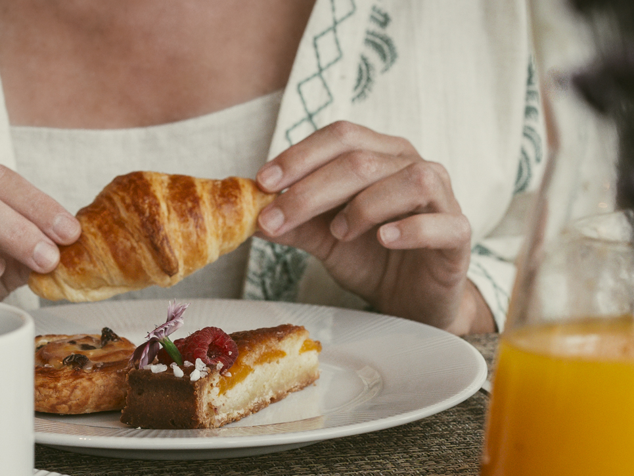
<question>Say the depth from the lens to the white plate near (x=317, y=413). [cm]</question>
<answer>roughly 77.1cm</answer>
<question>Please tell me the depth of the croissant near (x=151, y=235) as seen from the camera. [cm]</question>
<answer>roughly 86.9cm</answer>
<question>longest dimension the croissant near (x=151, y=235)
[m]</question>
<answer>roughly 0.135m</answer>
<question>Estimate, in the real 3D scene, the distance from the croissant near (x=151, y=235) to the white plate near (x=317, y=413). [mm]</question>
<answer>roughly 156mm</answer>
